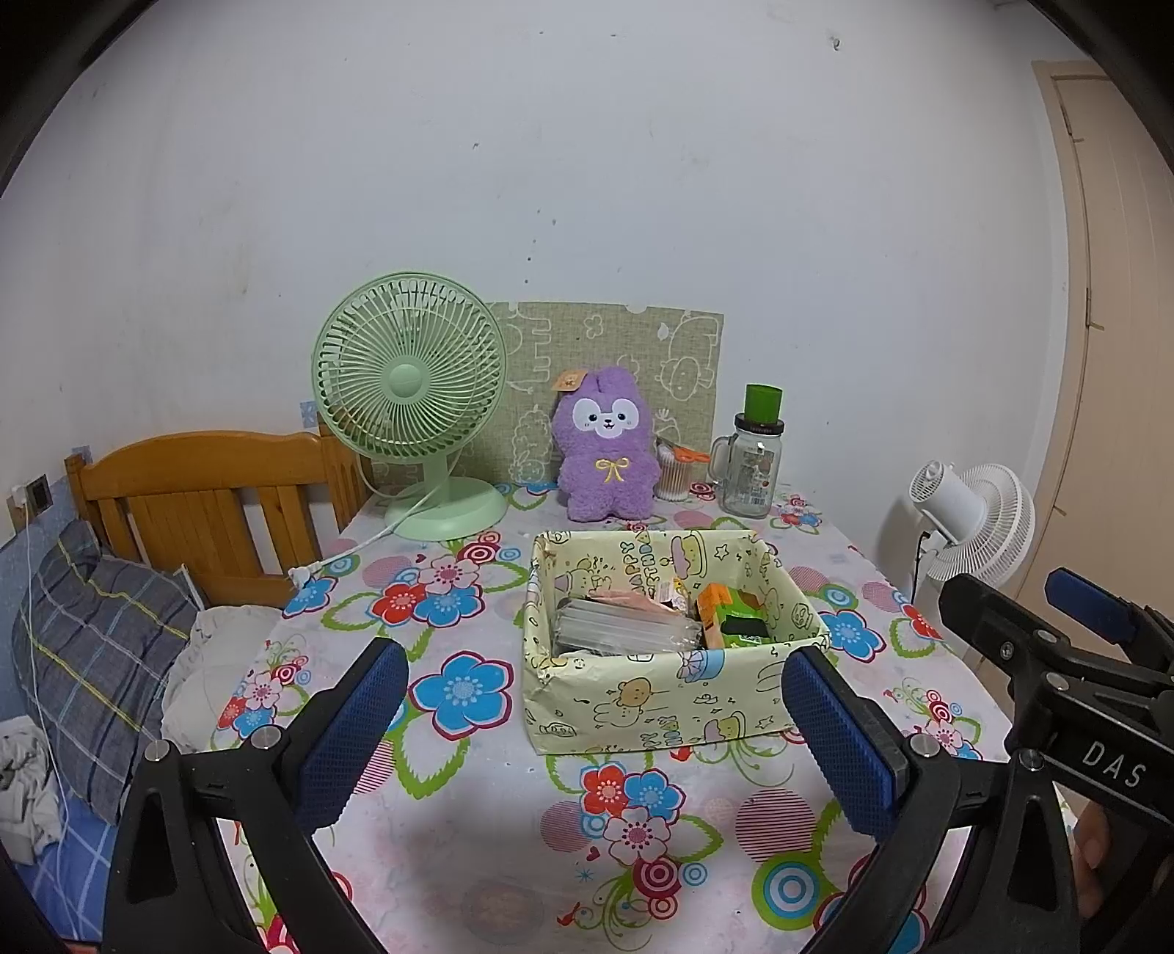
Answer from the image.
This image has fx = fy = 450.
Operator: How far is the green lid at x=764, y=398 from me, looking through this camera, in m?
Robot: From the lens, the green lid at x=764, y=398 is about 0.563 meters away.
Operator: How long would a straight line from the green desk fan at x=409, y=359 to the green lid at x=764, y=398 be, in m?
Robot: The actual distance between the green desk fan at x=409, y=359 and the green lid at x=764, y=398 is close to 0.442 meters.
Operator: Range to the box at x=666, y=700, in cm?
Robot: The estimated depth of the box at x=666, y=700 from the camera is 24.9 centimeters.
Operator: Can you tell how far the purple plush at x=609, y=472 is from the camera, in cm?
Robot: The camera is separated from the purple plush at x=609, y=472 by 58.2 centimeters.
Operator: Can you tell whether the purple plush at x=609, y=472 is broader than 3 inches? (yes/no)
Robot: Yes
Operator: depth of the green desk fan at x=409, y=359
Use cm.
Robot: Along the camera's viewing axis, the green desk fan at x=409, y=359 is 40.5 centimeters out.
